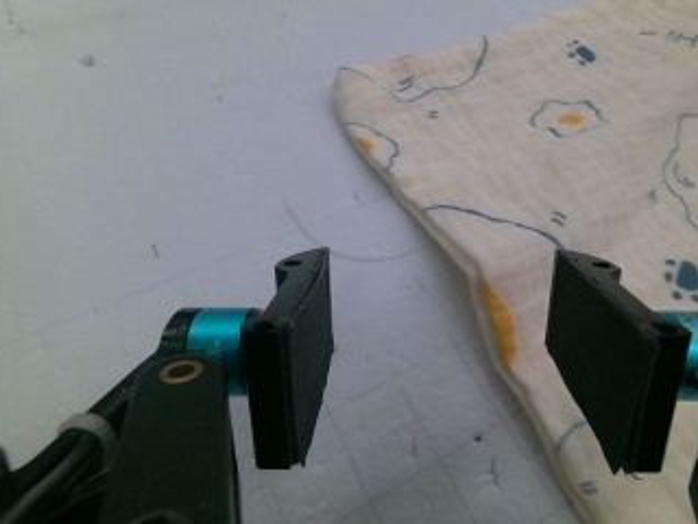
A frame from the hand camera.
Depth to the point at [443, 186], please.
16.8 centimeters.

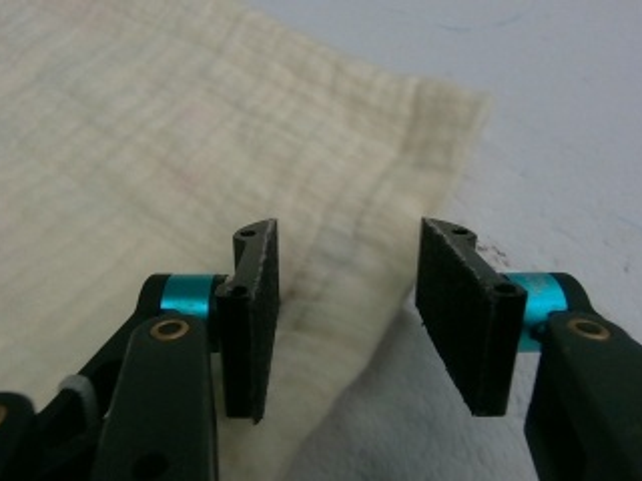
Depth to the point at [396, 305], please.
10.7 centimeters.

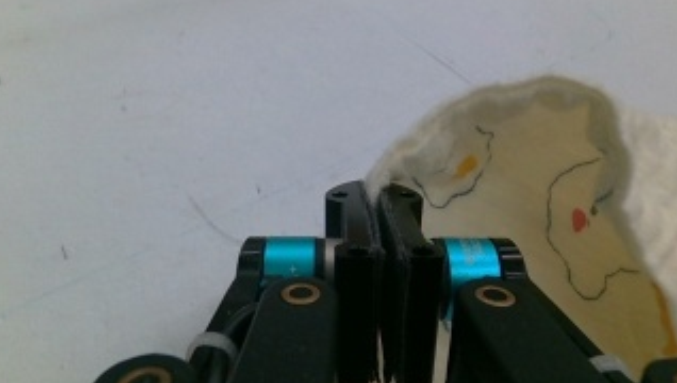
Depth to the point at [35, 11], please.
23.2 centimeters.

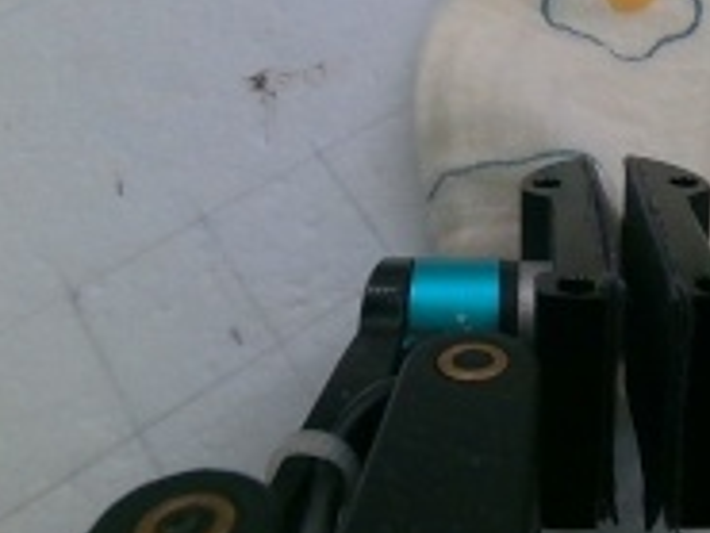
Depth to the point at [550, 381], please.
7.7 centimeters.

